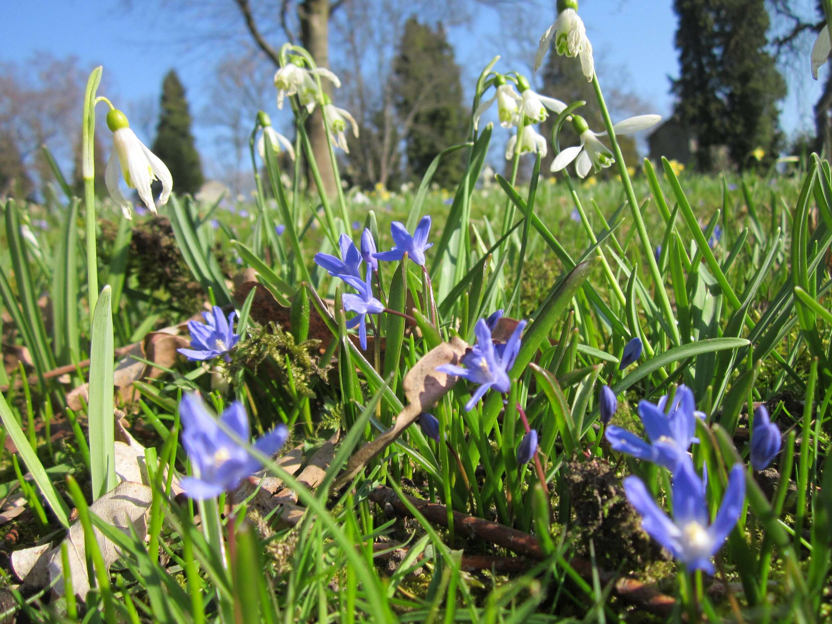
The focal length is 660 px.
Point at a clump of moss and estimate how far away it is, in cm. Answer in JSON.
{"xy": [606, 517], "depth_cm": 22.1}
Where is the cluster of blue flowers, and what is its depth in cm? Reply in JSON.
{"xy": [686, 478], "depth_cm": 16.8}
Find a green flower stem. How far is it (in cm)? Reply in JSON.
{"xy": [637, 216], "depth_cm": 30.6}
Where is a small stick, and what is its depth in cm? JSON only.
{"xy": [526, 548], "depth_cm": 22.9}
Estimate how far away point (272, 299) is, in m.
0.385
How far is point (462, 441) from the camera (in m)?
0.258
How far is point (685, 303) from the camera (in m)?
0.316
